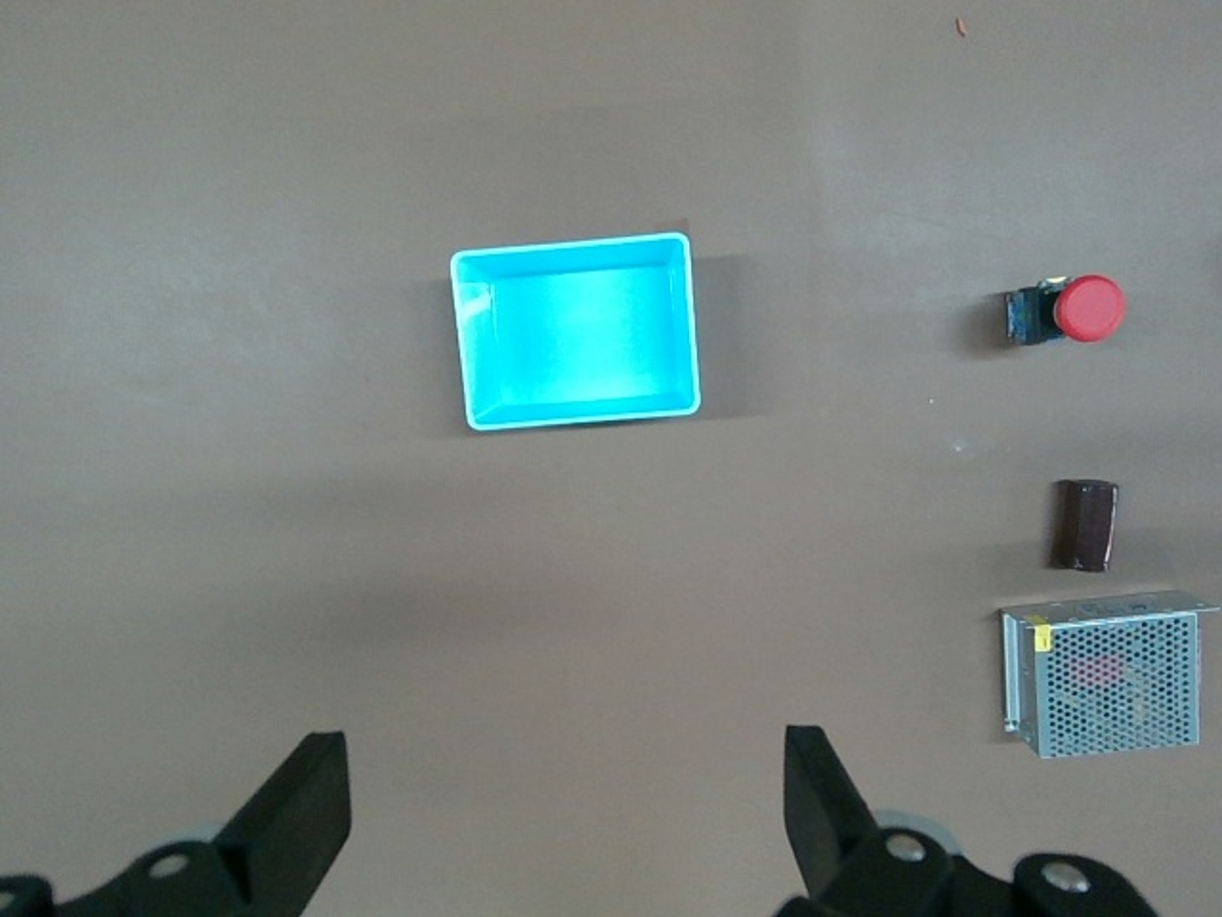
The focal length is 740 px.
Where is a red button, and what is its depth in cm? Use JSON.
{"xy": [1089, 314], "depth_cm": 43.1}
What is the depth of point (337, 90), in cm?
50.0
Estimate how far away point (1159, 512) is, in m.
0.523
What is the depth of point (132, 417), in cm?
53.7
